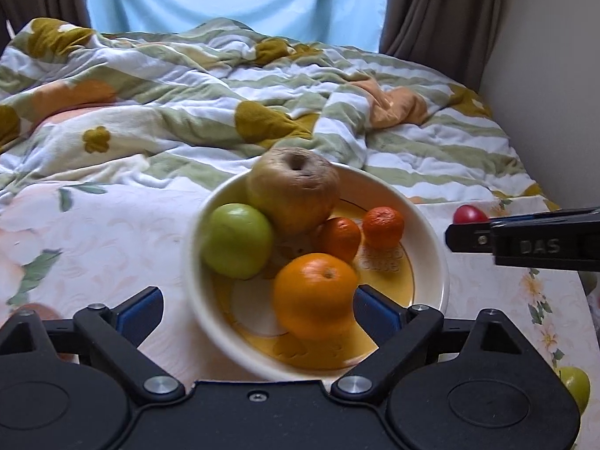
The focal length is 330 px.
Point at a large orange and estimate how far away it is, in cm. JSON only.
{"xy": [315, 296], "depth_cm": 18.6}
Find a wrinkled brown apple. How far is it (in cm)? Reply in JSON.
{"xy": [293, 186], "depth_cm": 22.6}
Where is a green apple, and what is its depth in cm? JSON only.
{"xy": [236, 241], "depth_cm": 21.3}
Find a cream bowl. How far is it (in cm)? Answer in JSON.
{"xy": [436, 261], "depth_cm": 22.7}
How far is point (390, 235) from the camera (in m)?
0.245
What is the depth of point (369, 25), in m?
1.194
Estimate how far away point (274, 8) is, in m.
1.171
